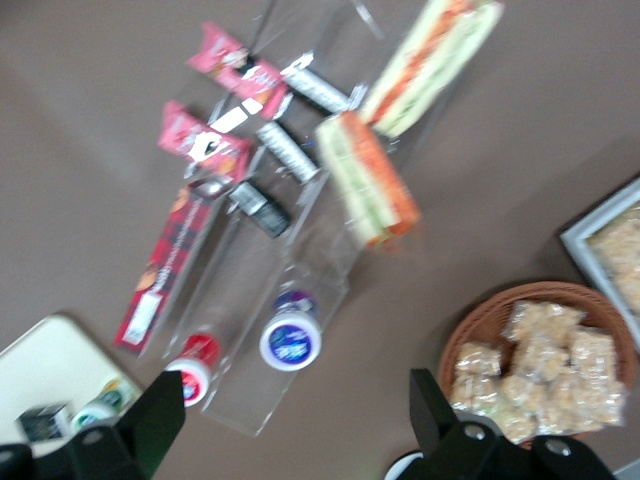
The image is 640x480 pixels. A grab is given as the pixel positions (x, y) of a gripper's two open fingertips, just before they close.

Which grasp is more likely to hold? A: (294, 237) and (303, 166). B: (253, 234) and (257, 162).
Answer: B

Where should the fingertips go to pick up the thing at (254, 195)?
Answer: [[243, 172], [275, 239]]

